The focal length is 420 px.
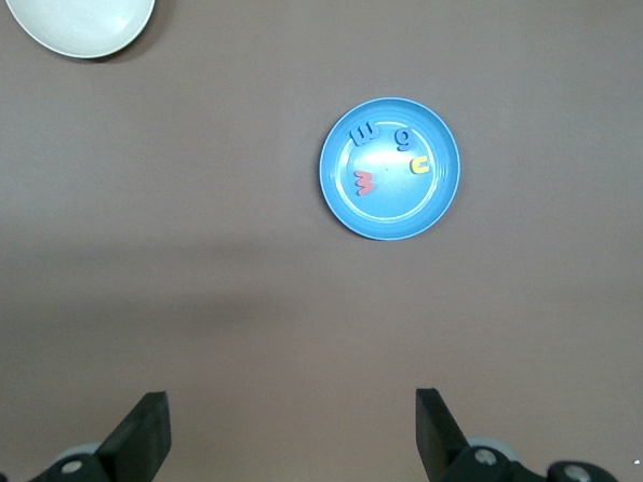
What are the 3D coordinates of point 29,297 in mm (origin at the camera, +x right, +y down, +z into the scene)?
(-432, 84, 613)

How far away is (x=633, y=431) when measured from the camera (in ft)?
2.186

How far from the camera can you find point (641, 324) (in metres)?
0.646

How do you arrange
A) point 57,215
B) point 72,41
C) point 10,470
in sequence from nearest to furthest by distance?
point 72,41
point 57,215
point 10,470

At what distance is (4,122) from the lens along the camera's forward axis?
0.583 m

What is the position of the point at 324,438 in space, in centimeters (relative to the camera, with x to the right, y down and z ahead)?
(0.5, 30.8, 64.9)

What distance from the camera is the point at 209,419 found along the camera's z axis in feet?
2.099

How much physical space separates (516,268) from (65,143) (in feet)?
2.240

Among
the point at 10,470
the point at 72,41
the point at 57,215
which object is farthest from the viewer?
the point at 10,470

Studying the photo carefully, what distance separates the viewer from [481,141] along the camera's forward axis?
60.7 centimetres

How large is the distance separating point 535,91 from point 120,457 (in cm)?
66.8

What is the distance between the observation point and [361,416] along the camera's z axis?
0.647 metres

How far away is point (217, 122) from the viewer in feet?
1.943

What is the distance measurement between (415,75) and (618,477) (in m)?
0.718

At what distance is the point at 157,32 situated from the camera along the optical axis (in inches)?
22.66

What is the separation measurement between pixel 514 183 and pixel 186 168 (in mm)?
479

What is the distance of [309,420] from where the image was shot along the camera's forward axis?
0.645m

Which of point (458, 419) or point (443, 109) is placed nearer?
point (443, 109)

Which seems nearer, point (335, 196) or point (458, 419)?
point (335, 196)

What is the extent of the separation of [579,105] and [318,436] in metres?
0.632

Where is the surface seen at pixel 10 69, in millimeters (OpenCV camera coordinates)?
(-430, -237, 574)

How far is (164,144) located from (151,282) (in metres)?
0.202
